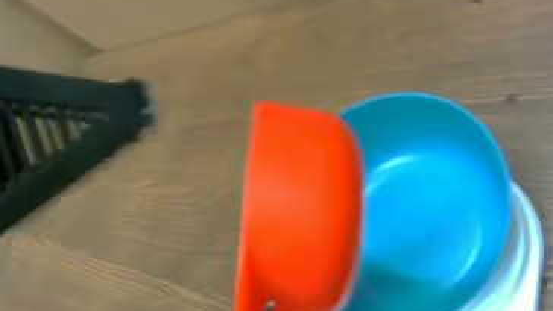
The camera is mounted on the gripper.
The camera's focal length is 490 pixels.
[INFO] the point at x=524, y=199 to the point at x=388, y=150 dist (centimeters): 10
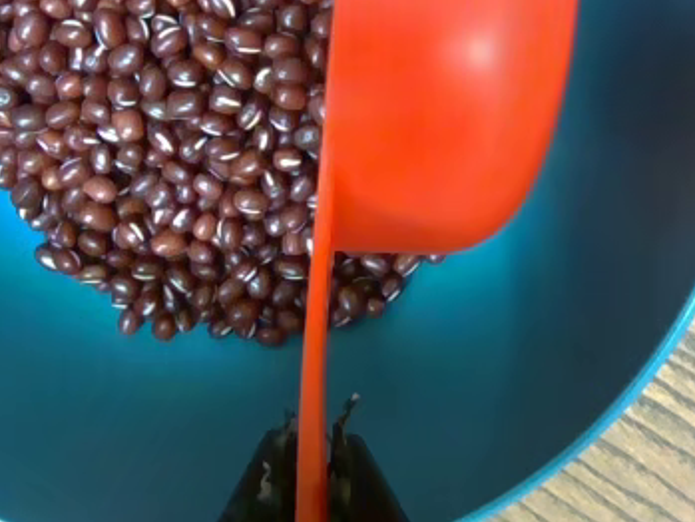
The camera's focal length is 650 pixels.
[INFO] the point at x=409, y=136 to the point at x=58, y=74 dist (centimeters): 9
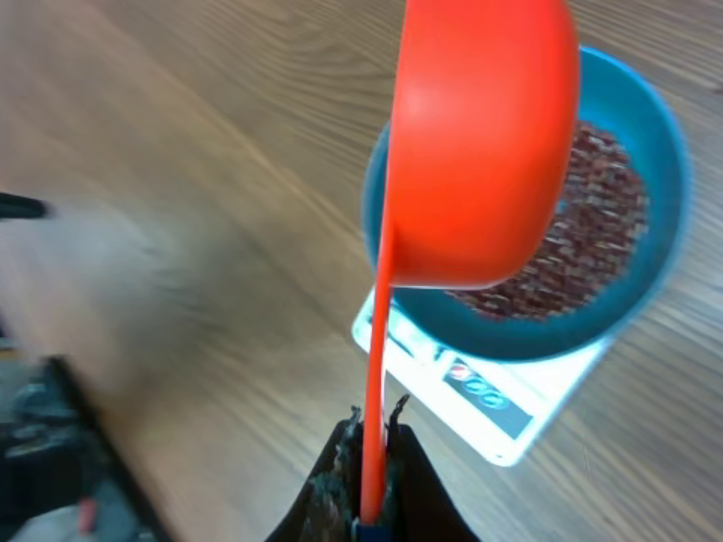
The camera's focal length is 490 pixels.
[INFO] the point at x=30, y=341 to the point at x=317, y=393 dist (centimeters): 46
